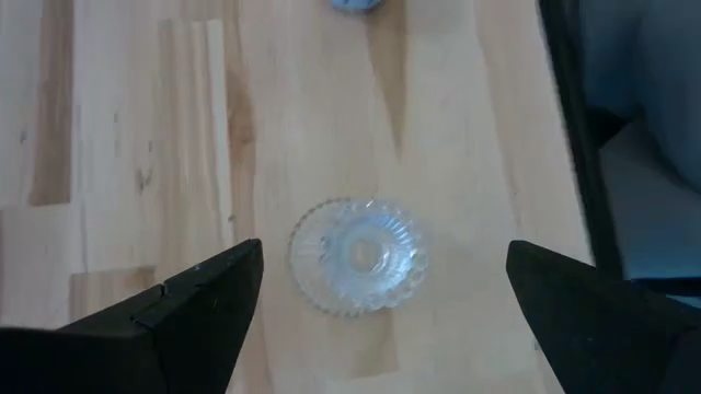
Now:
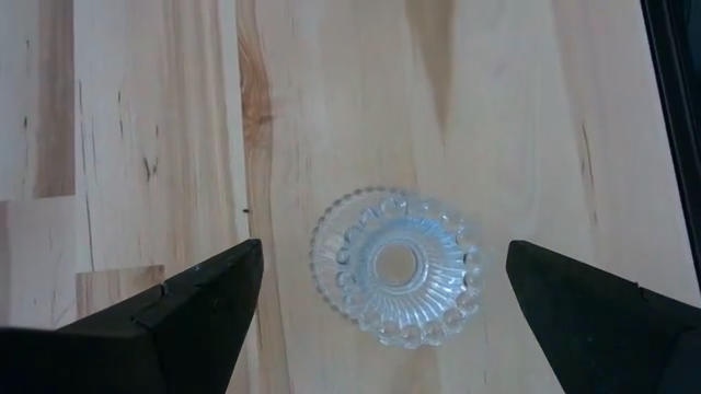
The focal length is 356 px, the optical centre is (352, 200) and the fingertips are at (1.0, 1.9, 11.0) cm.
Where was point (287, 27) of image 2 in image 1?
[268, 62]
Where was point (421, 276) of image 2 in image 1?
[382, 258]
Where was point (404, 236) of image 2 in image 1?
[370, 230]
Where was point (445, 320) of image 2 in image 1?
[399, 289]
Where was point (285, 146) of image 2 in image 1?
[266, 162]
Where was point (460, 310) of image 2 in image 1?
[410, 281]
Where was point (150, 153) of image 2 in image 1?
[144, 166]
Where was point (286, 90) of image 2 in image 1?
[267, 114]
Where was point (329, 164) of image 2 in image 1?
[304, 178]
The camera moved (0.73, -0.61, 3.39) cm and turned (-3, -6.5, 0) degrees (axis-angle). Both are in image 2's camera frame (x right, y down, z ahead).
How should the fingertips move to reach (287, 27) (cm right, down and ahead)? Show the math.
Match in image 1: (268, 62)
Lens distortion: small
With the camera's turn undone = (268, 62) rotated by (3, 6.5, 0) degrees = (308, 43)
Disparity in x = 308 - 287 = 21 px
Pixels from centre = 308 - 352 = -44 px
Depth = (focal length * move right - pixels from centre * move ahead) / disparity = (356 * 0.73 - (-44) * 3.39) / 21 = (259.88 - (-149.16)) / 21 = 409.04 / 21 = 19.5 cm
Right of the camera = (x - centre x) * depth / focal length = (287 - 352) * 19.5 / 356 = -3.6 cm
Down from the camera = (y - centre y) * depth / focal length = (27 - 200) * 19.5 / 356 = -9.5 cm
Offset = (right, down, depth) - fingertips = (-3.6, -9.5, 19.5) - (1.0, 1.9, 11.0) = (-4.6, -11.4, 8.5) cm
Would the fingertips close on that exact spot? no
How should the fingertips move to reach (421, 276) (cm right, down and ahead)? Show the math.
Match in image 1: (382, 258)
Lens distortion: small
With the camera's turn undone = (382, 258) rotated by (3, 6.5, 0) degrees = (423, 240)
Disparity in y = 240 - 276 = -36 px
Pixels from centre = 240 - 200 = 40 px
Depth = (focal length * move down - pixels from centre * move ahead) / disparity = (356 * (-0.61) - 40 * 3.39) / (-36) = (-217.16 - 135.6) / (-36) = -352.76 / (-36) = 9.8 cm
Right of the camera = (x - centre x) * depth / focal length = (421 - 352) * 9.8 / 356 = 1.9 cm
Down from the camera = (y - centre y) * depth / focal length = (276 - 200) * 9.8 / 356 = 2.1 cm
Offset = (right, down, depth) - fingertips = (1.9, 2.1, 9.8) - (1.0, 1.9, 11.0) = (0.9, 0.2, -1.2) cm
Would the fingertips close on that exact spot? yes
